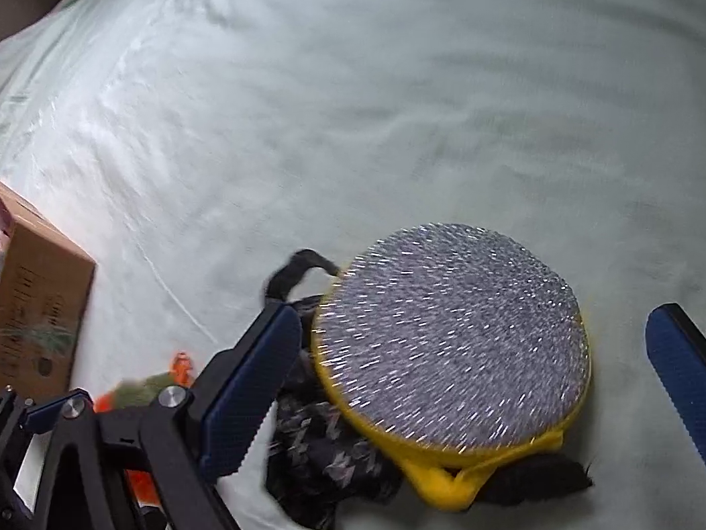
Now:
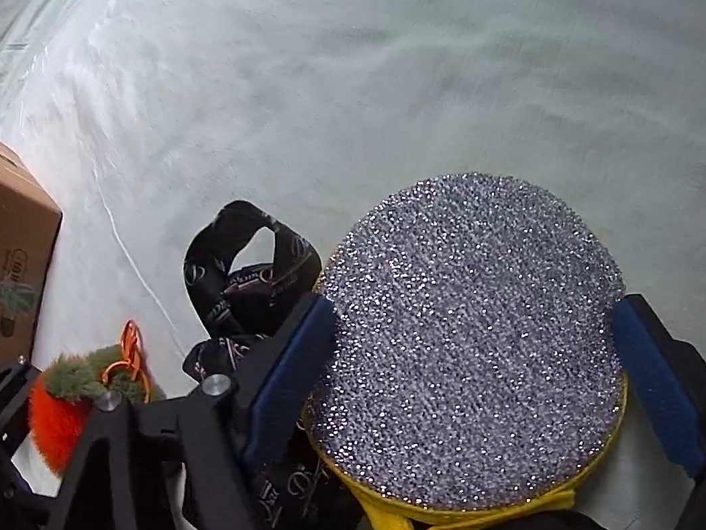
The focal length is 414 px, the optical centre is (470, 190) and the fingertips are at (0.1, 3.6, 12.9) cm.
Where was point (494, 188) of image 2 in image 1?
[475, 234]
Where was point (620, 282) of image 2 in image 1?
[571, 291]
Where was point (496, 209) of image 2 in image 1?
[479, 248]
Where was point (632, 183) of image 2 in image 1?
[580, 218]
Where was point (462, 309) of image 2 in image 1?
[467, 310]
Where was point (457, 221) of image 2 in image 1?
[452, 253]
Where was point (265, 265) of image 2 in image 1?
[321, 296]
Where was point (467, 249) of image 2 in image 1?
[463, 272]
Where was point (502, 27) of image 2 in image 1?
[479, 104]
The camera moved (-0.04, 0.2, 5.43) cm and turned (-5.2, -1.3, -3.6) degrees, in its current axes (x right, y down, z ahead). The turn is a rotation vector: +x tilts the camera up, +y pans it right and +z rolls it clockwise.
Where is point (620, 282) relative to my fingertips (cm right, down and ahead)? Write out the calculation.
Match in image 1: (571, 291)
Lens distortion: too large to triangulate
Estimated depth ≈ 11.1 cm
Right of the camera ≈ 4.3 cm
Down from the camera ≈ 2.6 cm
Offset = (right, down, depth) − fingertips = (4.3, 2.6, 11.1) − (0.1, 3.6, 12.9) = (4.2, -1.0, -1.8) cm
Between the fingers? maybe
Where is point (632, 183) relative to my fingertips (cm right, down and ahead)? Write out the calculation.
Match in image 1: (580, 218)
Lens distortion: too large to triangulate
Estimated depth ≈ 13.6 cm
Right of the camera ≈ 5.6 cm
Down from the camera ≈ -0.3 cm
Offset = (right, down, depth) − fingertips = (5.6, -0.3, 13.6) − (0.1, 3.6, 12.9) = (5.5, -3.9, 0.7) cm
Between the fingers? no
